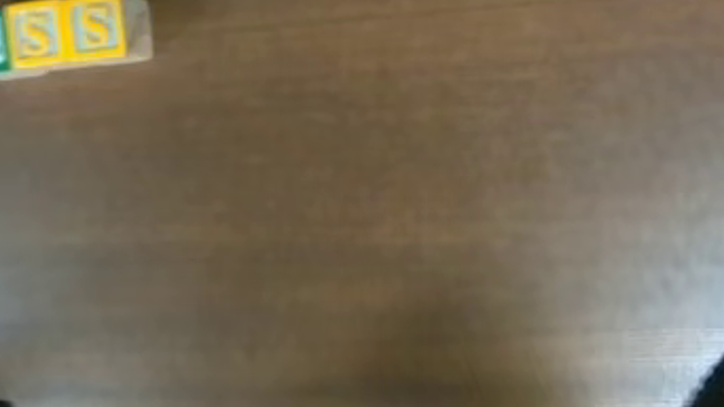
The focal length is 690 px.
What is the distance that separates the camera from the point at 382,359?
34.9 centimetres

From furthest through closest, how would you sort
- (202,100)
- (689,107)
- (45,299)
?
(45,299) → (202,100) → (689,107)

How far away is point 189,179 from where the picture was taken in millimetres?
348

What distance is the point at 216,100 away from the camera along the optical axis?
0.340 m

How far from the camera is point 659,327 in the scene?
328 mm

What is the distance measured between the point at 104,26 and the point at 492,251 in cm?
21.1

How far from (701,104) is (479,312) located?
137 mm

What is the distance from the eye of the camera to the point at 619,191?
1.052ft

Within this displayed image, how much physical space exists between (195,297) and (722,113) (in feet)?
0.871

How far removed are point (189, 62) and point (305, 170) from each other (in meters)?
0.080

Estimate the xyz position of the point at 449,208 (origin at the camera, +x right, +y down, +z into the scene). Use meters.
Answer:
(0.041, 0.002, 0.332)

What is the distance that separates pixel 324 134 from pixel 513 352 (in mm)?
139

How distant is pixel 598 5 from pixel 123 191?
249mm

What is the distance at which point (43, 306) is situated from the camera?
0.372 m

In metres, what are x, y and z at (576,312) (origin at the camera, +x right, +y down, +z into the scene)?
(0.100, 0.051, 0.332)

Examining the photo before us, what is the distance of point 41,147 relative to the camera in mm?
357

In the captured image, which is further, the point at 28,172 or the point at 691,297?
the point at 28,172

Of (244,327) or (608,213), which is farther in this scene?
(244,327)

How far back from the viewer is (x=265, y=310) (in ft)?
1.160

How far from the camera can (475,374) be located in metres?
0.343

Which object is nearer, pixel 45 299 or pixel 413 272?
pixel 413 272

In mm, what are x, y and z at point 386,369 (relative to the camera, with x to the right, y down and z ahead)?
(12, 82, 350)

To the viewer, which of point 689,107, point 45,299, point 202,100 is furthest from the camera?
point 45,299
